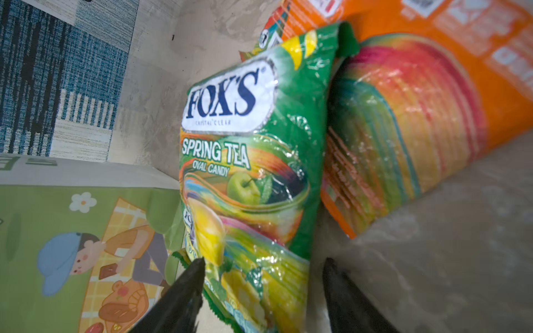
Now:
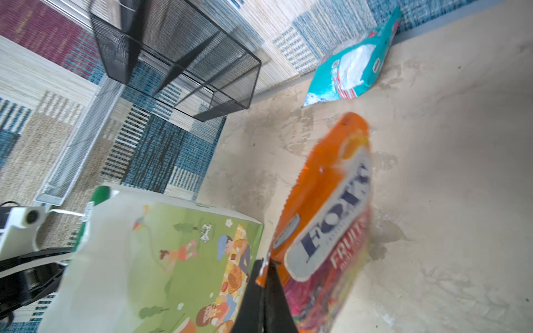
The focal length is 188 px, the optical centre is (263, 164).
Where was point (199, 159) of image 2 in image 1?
[108, 79]
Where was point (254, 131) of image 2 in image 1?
[173, 11]
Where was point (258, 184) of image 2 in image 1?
[180, 114]
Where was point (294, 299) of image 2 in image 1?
moved
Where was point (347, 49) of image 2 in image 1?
out of view
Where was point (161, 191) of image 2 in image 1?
[48, 131]
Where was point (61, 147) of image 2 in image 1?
out of view
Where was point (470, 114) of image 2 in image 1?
out of view
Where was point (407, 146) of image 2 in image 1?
out of view
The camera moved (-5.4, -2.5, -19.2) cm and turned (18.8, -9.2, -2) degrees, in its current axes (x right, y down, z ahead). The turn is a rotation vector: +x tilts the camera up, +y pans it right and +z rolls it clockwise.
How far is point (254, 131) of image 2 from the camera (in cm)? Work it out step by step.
Same point in image 1: (173, 11)
Lens distortion: small, but non-square pixels can throw off triangulation
Depth by eye ≈ 55.4 cm
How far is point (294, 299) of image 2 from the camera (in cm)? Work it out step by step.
Same point in image 1: it moved, so can't triangulate
Depth by eye ≈ 9.8 cm
